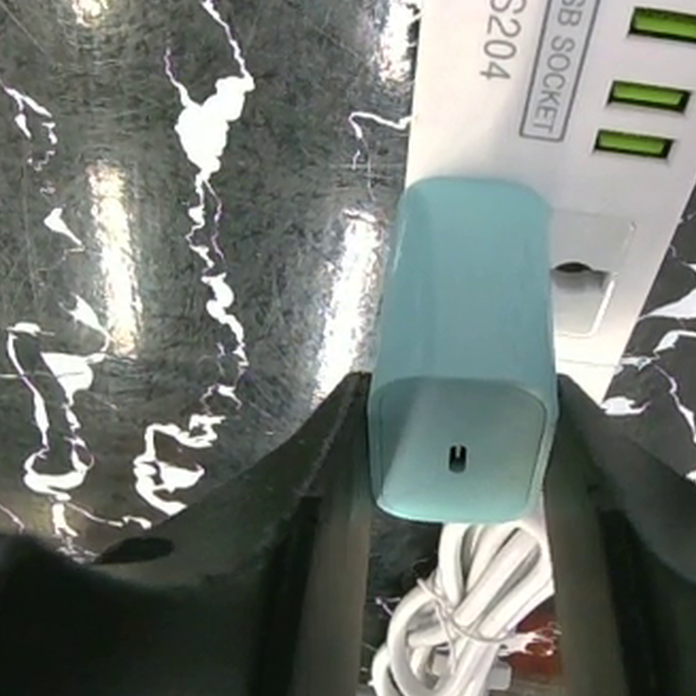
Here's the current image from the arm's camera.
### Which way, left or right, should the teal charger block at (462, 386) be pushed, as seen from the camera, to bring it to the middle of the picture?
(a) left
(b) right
(a)

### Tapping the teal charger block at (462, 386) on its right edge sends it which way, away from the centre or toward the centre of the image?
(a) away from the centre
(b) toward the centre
(b)

